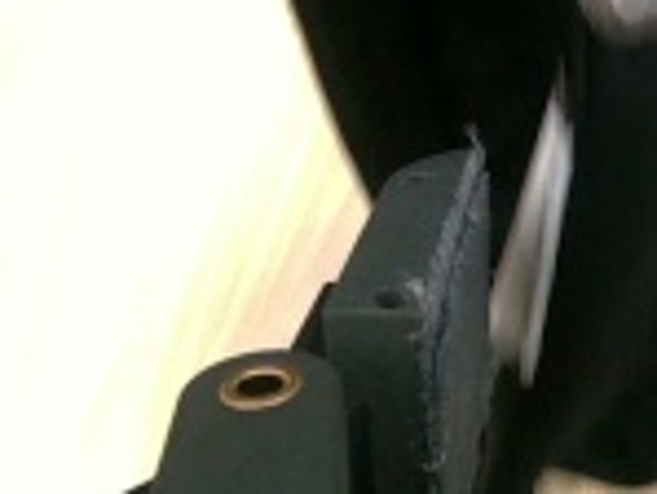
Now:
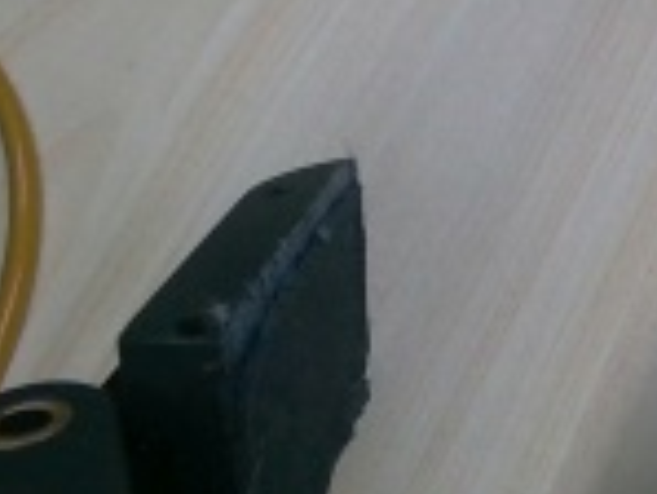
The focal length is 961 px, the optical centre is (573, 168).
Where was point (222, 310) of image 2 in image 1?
on the gripper
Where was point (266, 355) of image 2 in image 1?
on the gripper
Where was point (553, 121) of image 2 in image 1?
out of view
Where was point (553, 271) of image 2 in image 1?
out of view
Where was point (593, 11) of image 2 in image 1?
out of view
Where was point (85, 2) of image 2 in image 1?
out of view
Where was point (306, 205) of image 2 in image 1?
on the gripper
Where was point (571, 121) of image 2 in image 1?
out of view
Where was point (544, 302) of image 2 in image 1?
out of view
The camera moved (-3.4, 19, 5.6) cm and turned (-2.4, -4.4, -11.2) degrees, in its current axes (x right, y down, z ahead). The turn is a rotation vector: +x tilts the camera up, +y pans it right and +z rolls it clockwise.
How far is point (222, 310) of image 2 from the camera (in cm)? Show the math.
In image 1: it moves with the camera, so can't triangulate
Estimated depth ≈ 7.2 cm
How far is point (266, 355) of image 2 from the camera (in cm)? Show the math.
In image 1: it moves with the camera, so can't triangulate
Estimated depth ≈ 7.6 cm
